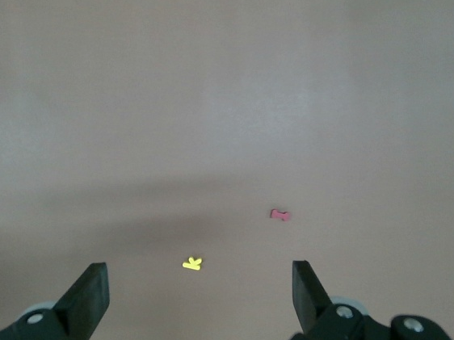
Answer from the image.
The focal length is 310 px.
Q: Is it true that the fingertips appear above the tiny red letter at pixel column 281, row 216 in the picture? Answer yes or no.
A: no
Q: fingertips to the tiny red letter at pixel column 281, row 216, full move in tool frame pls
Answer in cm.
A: right: 12.5 cm / down: 10.6 cm / forward: 40.5 cm
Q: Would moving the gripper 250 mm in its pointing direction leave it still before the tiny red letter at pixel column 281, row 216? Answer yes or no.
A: yes
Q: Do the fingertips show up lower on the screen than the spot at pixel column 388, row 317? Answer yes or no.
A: no
